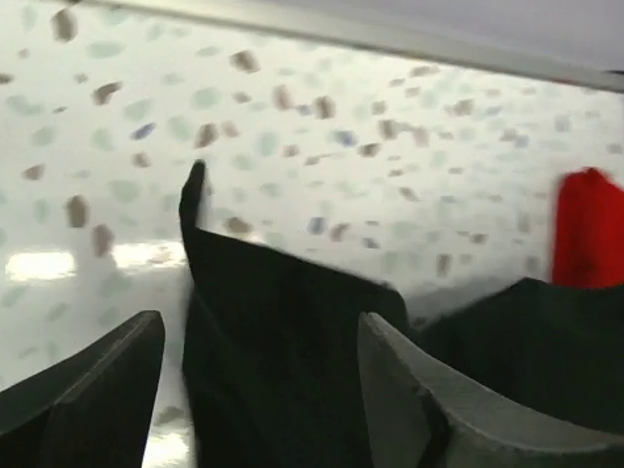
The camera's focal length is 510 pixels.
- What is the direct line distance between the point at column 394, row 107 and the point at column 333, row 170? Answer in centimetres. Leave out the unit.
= 9.6
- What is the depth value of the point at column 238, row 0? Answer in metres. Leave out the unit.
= 0.387
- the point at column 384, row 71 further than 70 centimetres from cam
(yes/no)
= No
